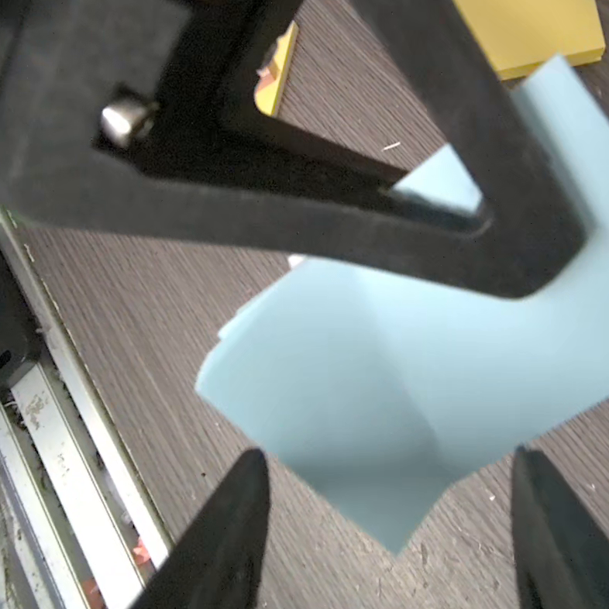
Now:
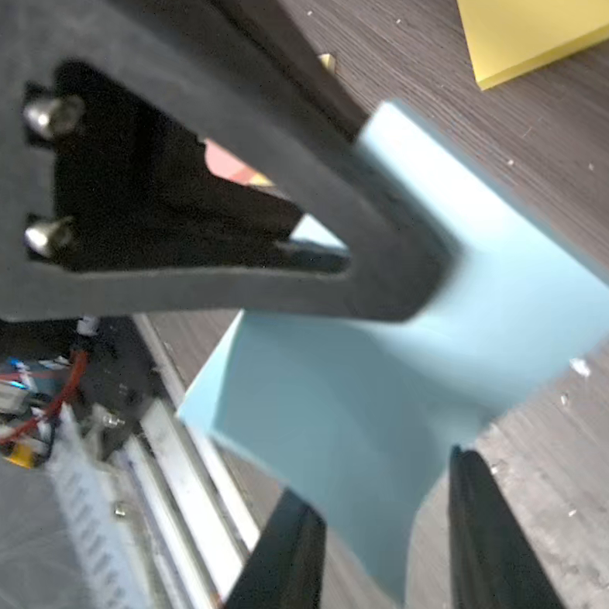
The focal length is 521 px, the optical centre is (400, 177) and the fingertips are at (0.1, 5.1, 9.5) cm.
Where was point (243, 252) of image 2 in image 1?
[346, 193]
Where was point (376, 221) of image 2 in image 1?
[533, 178]
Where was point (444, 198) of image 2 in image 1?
[592, 168]
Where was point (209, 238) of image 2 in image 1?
[298, 172]
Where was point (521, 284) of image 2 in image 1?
out of view
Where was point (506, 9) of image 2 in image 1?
[497, 15]
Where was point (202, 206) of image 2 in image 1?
[265, 140]
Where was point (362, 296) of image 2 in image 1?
[485, 262]
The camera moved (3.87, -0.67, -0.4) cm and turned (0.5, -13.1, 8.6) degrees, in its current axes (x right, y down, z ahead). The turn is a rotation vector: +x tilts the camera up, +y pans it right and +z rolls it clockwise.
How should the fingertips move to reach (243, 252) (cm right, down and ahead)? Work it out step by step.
Same point in image 1: (346, 193)
Lens distortion: small
Corrected for the turn = (346, 193) rotated by (-0.5, 13.1, -8.6) degrees = (469, 197)
Parallax in x = 469 - 243 = 226 px
Pixels from centre = 469 - 400 = 69 px
Depth = (focal length × move right - pixels from centre × move ahead) / parallax = (521 × 3.87 - 69 × (-0.4)) / 226 = (2016.27 - (-27.6)) / 226 = 2043.87 / 226 = 9.0 cm
Right of the camera = (x - centre x) × depth / focal length = (243 - 400) × 9.0 / 521 = -2.7 cm
Down from the camera = (y - centre y) × depth / focal length = (252 - 177) × 9.0 / 521 = 1.3 cm
Offset = (right, down, depth) - fingertips = (-2.7, 1.3, 9.0) - (0.1, 5.1, 9.5) = (-2.8, -3.8, -0.5) cm
If I closed now, would that point be between the fingertips? no
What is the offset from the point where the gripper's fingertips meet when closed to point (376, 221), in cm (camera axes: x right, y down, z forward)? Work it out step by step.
Same point in image 1: (533, 178)
Lens distortion: small
Corrected for the turn = (533, 178) rotated by (-0.5, 13.1, -8.6) degrees = (669, 152)
Parallax in x = 669 - 376 = 293 px
Pixels from centre = 669 - 400 = 269 px
Depth = (focal length × move right - pixels from centre × move ahead) / parallax = (521 × 3.87 - 269 × (-0.4)) / 293 = (2016.27 - (-107.6)) / 293 = 2123.87 / 293 = 7.2 cm
Right of the camera = (x - centre x) × depth / focal length = (376 - 400) × 7.2 / 521 = -0.3 cm
Down from the camera = (y - centre y) × depth / focal length = (221 - 177) × 7.2 / 521 = 0.6 cm
Offset = (right, down, depth) - fingertips = (-0.3, 0.6, 7.2) - (0.1, 5.1, 9.5) = (-0.4, -4.5, -2.3) cm
If I closed now, would that point be between the fingertips? no
